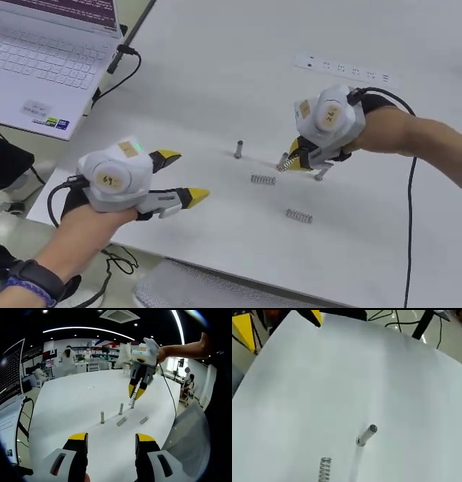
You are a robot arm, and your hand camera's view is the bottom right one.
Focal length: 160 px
Prompt: what is distance of the spot at (324, 356) to the camera
Response: 33.1 cm

Prompt: How much distance lies between the spot at (327, 457) and the spot at (427, 443), point to point?
Response: 19.1 cm

Prompt: Work out how far the spot at (417, 426) is from the camera's viewpoint.
Response: 28.6 cm

Prompt: distance from camera to the spot at (450, 456)?
Response: 27.0 cm

Prompt: From where this photo was taken, how far away is the spot at (427, 443)?
Response: 27.2 cm

Prompt: Compute the depth of the spot at (405, 441) in camera coordinates.
Response: 26.4 cm

Prompt: Please tell me the depth of the spot at (312, 366) as seen from the camera.
Response: 31.1 cm

